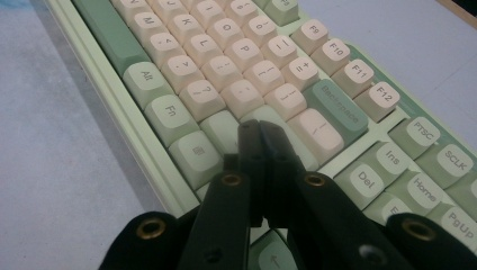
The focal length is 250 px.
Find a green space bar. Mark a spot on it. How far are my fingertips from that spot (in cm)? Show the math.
Where the fingertips would meet: at (257, 149), depth: about 11.2 cm
Green space bar: at (125, 53), depth: about 12.3 cm
Forward = object depth - fingertip depth = 12.3 - 11.2 = 1.1 cm
Right of the fingertips: about -6.6 cm
Down from the fingertips: about -4.8 cm
Straight-line distance = sqrt(forward^2 + right^2 + down^2) = sqrt(1.1^2 + (-6.6)^2 + (-4.8)^2) = 8.2 cm
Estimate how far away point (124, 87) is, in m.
0.12
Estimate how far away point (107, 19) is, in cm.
13.3
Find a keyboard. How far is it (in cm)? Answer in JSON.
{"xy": [199, 65], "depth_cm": 13.3}
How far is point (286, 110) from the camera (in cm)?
12.5
